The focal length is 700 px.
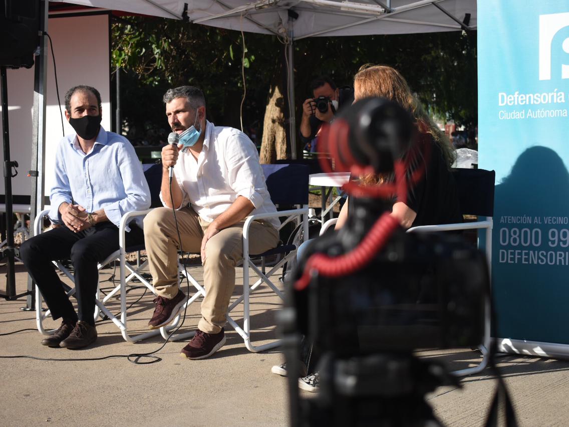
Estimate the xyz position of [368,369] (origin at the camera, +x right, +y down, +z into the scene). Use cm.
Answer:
(14, 27, 119)

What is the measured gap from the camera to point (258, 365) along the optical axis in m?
3.89

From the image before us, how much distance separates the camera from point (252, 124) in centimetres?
2658

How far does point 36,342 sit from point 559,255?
10.6 ft

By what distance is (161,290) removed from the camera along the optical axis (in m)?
4.35

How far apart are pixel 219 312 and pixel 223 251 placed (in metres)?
0.37

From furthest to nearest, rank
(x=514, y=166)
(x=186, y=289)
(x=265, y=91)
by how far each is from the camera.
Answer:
1. (x=265, y=91)
2. (x=186, y=289)
3. (x=514, y=166)

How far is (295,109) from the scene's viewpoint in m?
10.7

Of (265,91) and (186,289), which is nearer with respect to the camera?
(186,289)

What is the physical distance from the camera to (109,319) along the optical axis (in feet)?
16.8

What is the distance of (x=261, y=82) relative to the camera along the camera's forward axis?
47.6 ft

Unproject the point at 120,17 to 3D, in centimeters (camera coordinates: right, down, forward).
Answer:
(-228, -273, 965)

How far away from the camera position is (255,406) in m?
3.24

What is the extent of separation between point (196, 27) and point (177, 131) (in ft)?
19.7

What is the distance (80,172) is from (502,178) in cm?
276

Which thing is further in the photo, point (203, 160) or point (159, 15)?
point (159, 15)

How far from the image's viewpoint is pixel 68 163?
190 inches

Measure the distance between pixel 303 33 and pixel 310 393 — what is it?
5354 millimetres

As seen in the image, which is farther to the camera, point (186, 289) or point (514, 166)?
point (186, 289)

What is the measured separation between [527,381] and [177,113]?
254 centimetres

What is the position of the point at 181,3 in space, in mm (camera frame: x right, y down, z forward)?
(-997, -2035, 6714)

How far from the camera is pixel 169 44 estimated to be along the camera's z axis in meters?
10.9

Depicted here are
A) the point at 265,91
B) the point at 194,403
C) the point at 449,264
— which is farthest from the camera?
the point at 265,91
